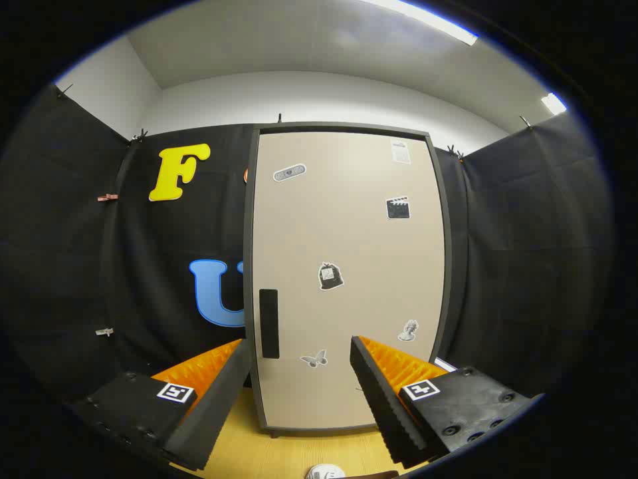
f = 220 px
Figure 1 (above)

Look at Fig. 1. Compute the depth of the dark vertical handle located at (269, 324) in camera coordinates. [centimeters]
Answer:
33.6 centimetres
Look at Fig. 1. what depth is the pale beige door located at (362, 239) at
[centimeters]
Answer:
35.8 centimetres
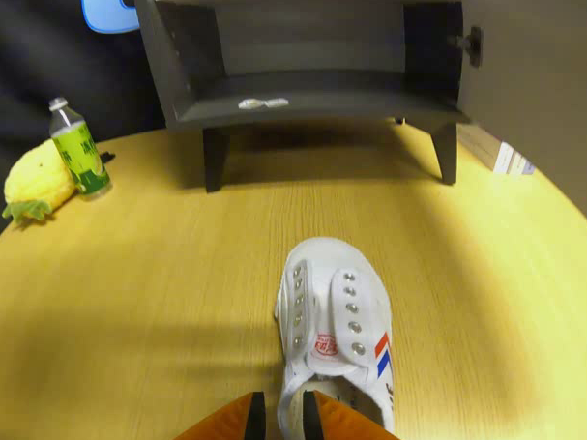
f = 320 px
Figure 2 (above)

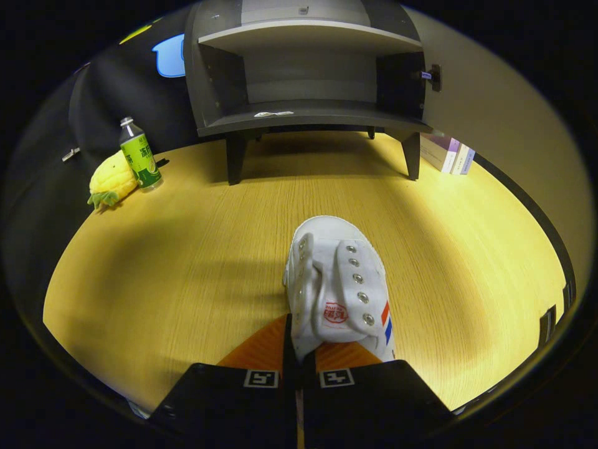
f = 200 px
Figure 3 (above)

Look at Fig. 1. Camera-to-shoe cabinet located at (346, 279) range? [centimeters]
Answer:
35.0 centimetres
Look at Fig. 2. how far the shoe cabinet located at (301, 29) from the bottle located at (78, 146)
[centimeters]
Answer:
41.4 centimetres
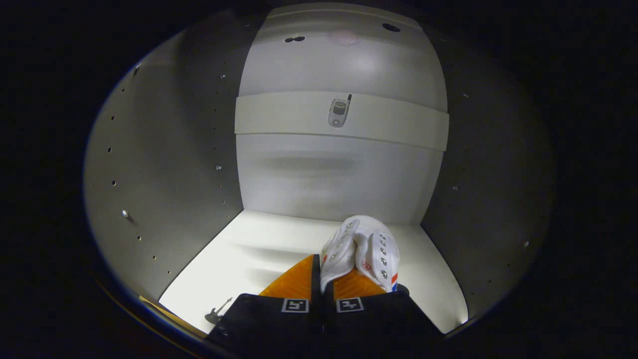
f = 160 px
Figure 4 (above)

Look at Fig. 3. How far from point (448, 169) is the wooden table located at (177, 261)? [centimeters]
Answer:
50.2 centimetres
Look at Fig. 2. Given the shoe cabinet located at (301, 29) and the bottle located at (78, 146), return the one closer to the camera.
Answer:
the bottle
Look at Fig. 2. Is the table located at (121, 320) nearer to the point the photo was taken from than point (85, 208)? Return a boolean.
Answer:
true
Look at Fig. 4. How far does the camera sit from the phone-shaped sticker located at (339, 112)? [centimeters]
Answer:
21.2 centimetres
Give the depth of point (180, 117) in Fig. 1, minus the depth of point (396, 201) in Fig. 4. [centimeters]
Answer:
75.2 centimetres
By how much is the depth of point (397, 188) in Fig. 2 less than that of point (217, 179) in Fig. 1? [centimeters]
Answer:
43.5 centimetres
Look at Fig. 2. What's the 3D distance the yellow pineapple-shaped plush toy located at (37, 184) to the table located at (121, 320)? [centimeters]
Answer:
32.2 centimetres
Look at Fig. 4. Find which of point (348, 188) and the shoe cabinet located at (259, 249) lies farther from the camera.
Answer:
point (348, 188)
